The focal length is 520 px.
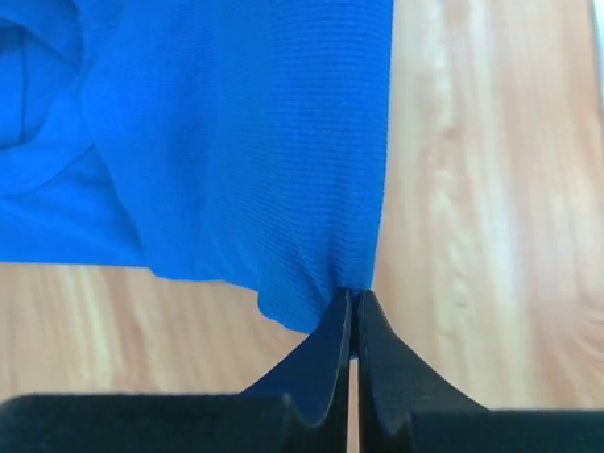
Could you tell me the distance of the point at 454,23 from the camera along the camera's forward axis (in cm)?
24.0

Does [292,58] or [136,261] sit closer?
[292,58]

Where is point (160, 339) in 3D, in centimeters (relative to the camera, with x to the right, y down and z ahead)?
(-7.8, 6.3, 29.3)

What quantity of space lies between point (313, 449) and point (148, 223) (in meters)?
0.243

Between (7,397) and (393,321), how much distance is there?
0.232 metres

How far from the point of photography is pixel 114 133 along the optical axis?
10.41 inches

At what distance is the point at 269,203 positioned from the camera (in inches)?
6.34

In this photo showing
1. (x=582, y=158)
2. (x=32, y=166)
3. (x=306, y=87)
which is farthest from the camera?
(x=32, y=166)

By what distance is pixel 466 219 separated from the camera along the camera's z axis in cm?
25.1

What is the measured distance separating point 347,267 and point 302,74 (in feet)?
0.182

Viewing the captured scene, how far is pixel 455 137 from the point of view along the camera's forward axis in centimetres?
24.7

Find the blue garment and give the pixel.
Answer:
[231, 90]

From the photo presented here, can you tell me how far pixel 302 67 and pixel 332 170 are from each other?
2.9cm

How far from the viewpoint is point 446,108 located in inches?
9.69

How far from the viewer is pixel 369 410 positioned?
71 millimetres

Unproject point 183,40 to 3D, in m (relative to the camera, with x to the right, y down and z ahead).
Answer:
(-0.054, -0.086, 0.246)

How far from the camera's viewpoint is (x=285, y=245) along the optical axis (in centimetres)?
15.7
